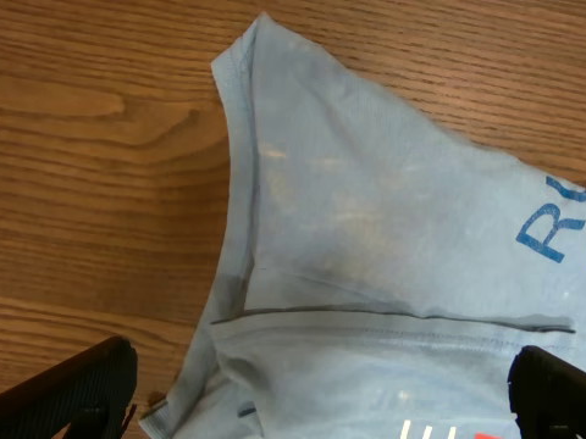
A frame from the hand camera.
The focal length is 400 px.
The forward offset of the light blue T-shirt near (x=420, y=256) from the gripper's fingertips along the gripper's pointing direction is 11.4 centimetres.
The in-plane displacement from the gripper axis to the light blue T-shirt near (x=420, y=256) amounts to 5.1 centimetres to the right and 4.0 centimetres down.
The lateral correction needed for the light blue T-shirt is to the right.
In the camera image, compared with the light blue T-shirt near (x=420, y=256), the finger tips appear lower.
